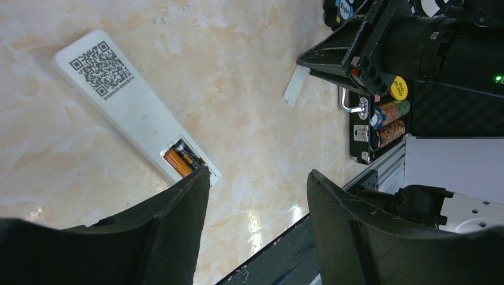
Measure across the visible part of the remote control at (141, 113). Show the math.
Real span ~ 3.6 cm
Opposite edges: (119, 132), (159, 99)
Span in pixels = sqrt((159 - 119)**2 + (132 - 99)**2) = 52 px
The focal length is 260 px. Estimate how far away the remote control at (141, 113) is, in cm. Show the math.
Depth = focal length * real span / span in pixels = 260 * 3.6 / 52 = 18.0 cm
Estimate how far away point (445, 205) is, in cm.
37.4
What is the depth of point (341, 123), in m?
0.43
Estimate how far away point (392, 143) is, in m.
0.53
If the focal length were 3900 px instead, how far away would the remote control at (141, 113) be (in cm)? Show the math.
Depth = focal length * real span / span in pixels = 3900 * 3.6 / 52 = 270.0 cm
